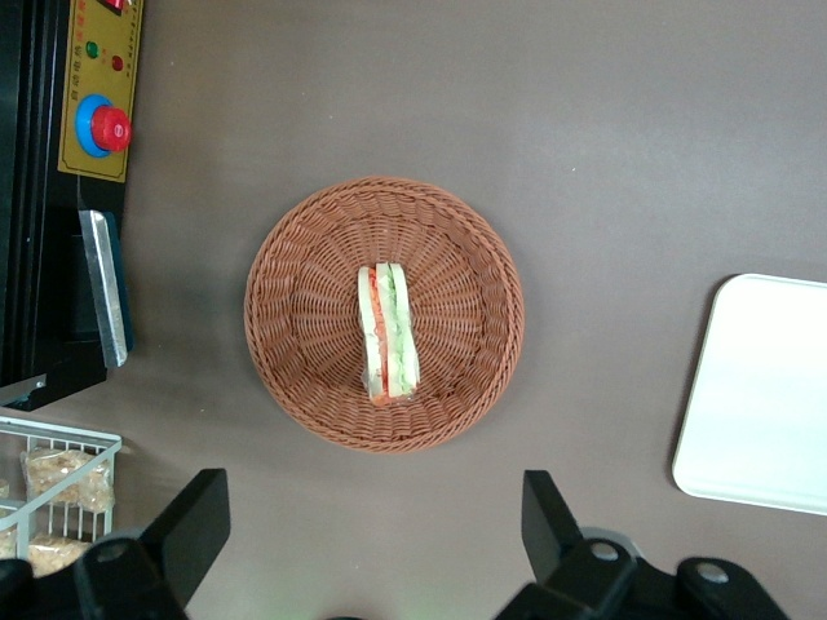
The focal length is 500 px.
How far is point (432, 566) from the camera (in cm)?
63.5
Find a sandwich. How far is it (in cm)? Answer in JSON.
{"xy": [388, 333], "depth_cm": 49.1}
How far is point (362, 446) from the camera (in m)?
0.553
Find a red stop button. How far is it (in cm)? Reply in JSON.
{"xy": [101, 127], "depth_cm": 47.2}
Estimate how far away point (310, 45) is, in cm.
52.9
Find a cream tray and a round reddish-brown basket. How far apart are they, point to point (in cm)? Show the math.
Cream tray: at (763, 401), depth ≈ 56.5 cm
Round reddish-brown basket: at (297, 258), depth ≈ 55.4 cm
Offset in the image plane ≈ 54.8 cm
Depth offset = 56.5 - 55.4 = 1.1 cm
Straight-line distance = √(offset in the image plane² + depth offset²) = √(54.8² + 1.1²) = 54.8 cm
